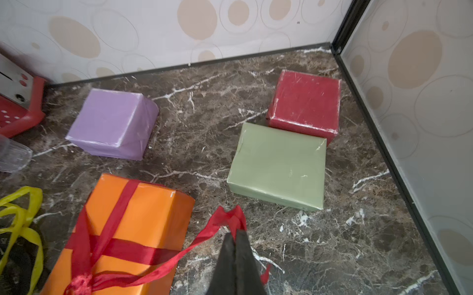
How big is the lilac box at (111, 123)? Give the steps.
Actual size ≈ 14.7 cm
Opposite edges: (101, 155), (123, 92)
Size in the image = √((123 − 101)² + (155 − 92)²) = 67 px
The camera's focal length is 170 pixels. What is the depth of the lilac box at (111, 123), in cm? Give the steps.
Distance = focal length × actual size / size in the image = 170 × 14.7 / 67 = 37.3 cm
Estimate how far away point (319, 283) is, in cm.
29.2
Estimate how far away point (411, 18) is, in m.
0.342
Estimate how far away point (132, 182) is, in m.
0.269
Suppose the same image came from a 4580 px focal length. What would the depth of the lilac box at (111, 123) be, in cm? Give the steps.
Distance = focal length × actual size / size in the image = 4580 × 14.7 / 67 = 1004.9 cm
